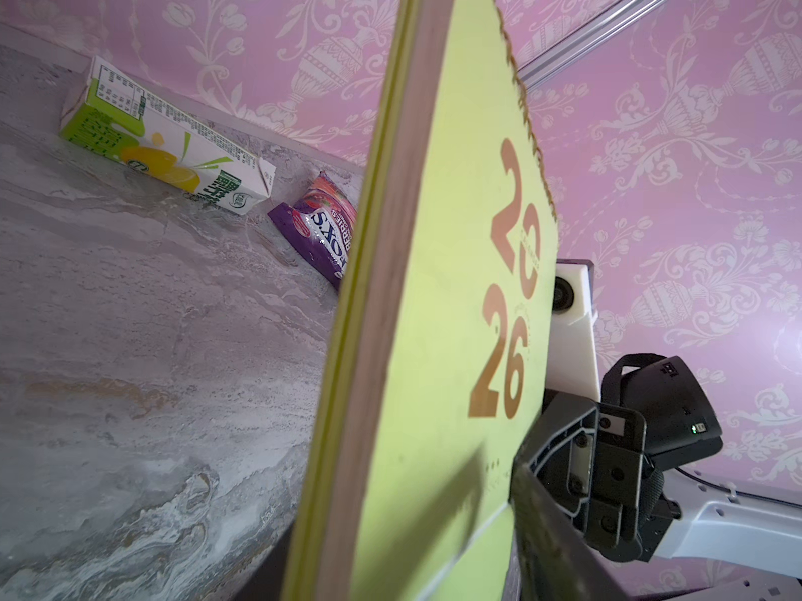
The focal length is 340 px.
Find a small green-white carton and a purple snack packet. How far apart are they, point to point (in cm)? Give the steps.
Small green-white carton: pixel (115, 119), depth ~ 22.9 cm
Purple snack packet: pixel (316, 224), depth ~ 39.0 cm
Offset across the image ~ 8.9 cm
Depth offset = 39.0 - 22.9 = 16.1 cm
Straight-line distance = sqrt(offset across the image**2 + depth offset**2) = sqrt(8.9**2 + 16.1**2) = 18.4 cm
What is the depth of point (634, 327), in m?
0.66
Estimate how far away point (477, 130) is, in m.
0.07
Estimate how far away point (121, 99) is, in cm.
23.3
